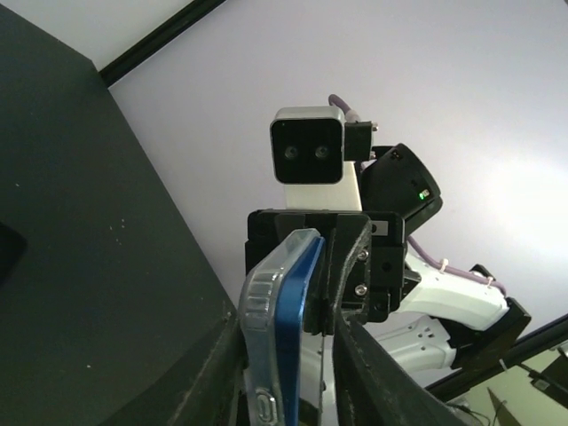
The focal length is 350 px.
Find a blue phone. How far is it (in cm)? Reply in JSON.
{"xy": [301, 303], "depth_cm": 8.6}
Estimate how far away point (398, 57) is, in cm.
76.1
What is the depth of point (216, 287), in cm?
72.6
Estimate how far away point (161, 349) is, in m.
0.463
